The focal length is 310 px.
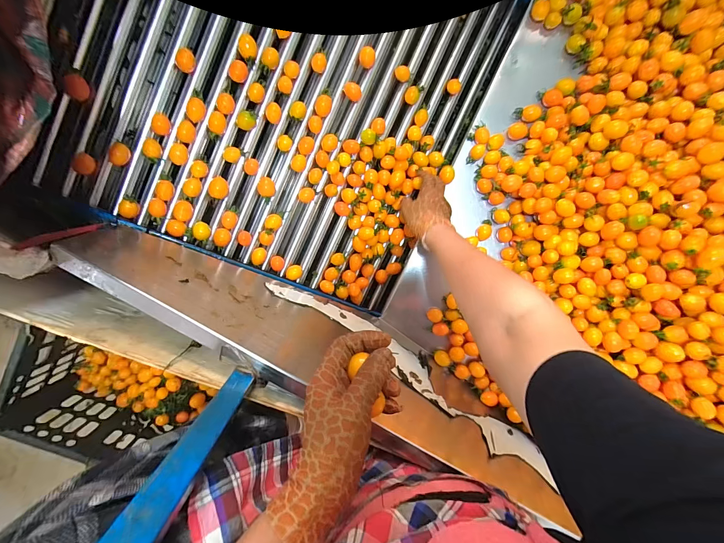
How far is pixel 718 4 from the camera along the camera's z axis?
0.446 m

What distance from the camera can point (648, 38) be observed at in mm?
473

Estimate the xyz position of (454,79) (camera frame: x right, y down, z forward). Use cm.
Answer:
(16.3, -33.8, 55.0)

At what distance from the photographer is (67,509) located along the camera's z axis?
0.211m

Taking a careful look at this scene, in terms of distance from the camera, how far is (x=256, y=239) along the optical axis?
0.524m

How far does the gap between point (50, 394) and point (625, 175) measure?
1159 millimetres

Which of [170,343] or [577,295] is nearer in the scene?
[170,343]

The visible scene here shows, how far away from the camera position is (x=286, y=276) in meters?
0.541

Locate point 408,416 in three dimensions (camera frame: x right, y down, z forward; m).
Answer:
(0.093, 0.293, 0.630)

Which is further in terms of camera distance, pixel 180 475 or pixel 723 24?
pixel 723 24

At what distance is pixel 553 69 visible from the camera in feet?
1.686

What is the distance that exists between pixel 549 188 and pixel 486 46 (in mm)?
302

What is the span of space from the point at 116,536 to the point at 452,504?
9.98 inches

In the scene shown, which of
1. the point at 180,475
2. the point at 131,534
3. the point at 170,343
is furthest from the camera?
the point at 170,343

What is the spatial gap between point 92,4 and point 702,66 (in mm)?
821

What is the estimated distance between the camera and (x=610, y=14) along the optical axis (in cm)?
47.1

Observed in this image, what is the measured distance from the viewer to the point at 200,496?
0.259 metres

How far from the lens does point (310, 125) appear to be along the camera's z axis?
496 mm

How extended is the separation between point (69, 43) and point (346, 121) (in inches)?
14.17

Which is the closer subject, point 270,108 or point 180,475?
point 180,475

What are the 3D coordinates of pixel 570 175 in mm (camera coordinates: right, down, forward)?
(332, -153, 497)

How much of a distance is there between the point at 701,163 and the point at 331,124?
1.761 feet

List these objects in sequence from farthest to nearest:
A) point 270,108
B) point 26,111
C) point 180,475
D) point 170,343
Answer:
point 270,108
point 170,343
point 26,111
point 180,475
